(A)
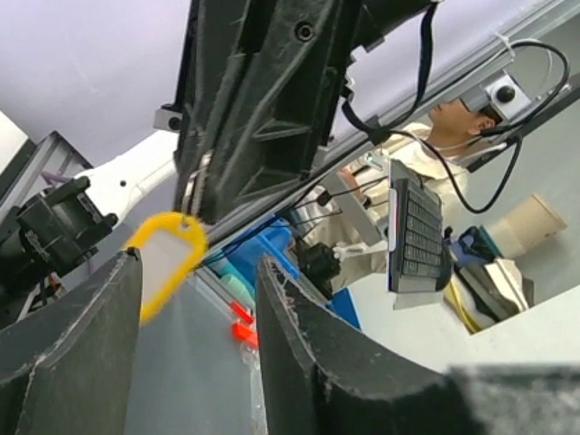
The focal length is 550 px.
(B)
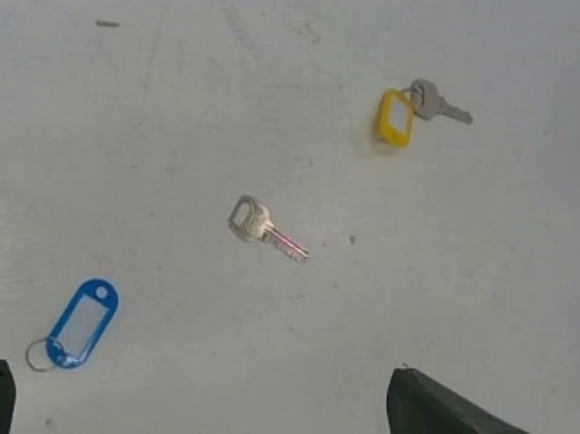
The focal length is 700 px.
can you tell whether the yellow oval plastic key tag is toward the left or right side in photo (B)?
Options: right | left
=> right
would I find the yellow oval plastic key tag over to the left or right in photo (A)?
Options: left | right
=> left
